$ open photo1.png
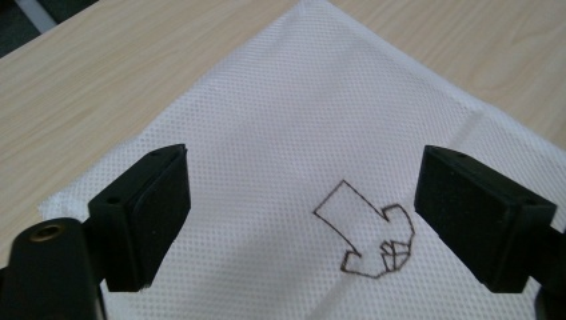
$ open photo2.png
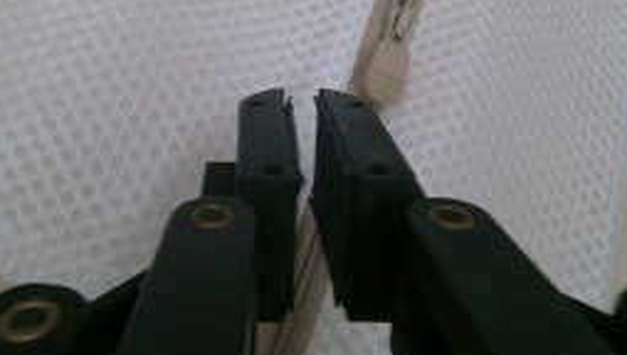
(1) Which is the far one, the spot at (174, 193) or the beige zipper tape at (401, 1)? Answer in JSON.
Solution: {"estimate": "beige zipper tape at (401, 1)"}
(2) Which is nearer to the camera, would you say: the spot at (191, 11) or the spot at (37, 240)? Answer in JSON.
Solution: {"estimate": "spot at (37, 240)"}
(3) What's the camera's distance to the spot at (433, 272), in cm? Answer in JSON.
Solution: {"estimate_cm": 6.9}
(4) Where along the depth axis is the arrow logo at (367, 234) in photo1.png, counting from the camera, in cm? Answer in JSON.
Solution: {"estimate_cm": 20.3}
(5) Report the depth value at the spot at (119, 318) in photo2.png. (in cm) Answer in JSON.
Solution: {"estimate_cm": 6.9}
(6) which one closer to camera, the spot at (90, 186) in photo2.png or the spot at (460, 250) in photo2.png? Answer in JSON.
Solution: {"estimate": "spot at (460, 250) in photo2.png"}
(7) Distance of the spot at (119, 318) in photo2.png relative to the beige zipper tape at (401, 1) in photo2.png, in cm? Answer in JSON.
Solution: {"estimate_cm": 12.8}
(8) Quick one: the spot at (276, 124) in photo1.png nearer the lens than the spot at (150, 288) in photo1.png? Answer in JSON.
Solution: {"estimate": false}
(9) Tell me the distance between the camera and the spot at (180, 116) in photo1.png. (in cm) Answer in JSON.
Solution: {"estimate_cm": 24.3}
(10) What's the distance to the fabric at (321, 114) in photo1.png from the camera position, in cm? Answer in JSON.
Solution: {"estimate_cm": 24.2}
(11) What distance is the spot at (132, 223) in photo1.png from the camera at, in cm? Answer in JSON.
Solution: {"estimate_cm": 6.7}
